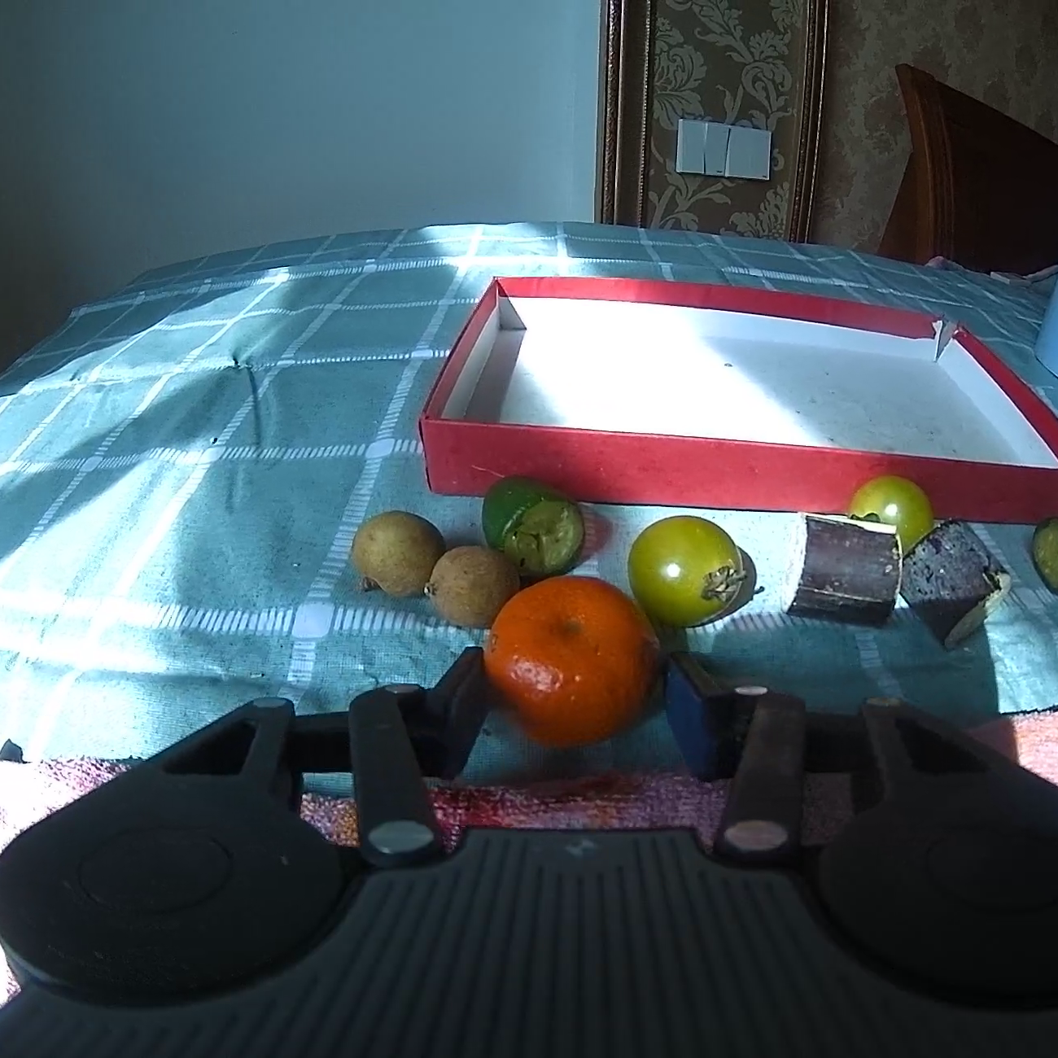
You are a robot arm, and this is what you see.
Which way should the wrist camera pan, right or left, to bring the white light switch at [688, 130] to the middle of the image? Right
In a y-up frame laid over the photo, is the y component of the offset vector from the white light switch toward the round orange at [570, 655] positive or negative? Negative
Would a camera move just long enough to touch the round orange at [570, 655] be too short to touch the white light switch? Yes
If you counted objects on each side of the photo's vertical midline, which side's count, right or left, would include the white light switch? Right
If the rule is 'grab the white light switch unless it is farther from the camera than the round orange at [570, 655]', should the white light switch be grabbed? No
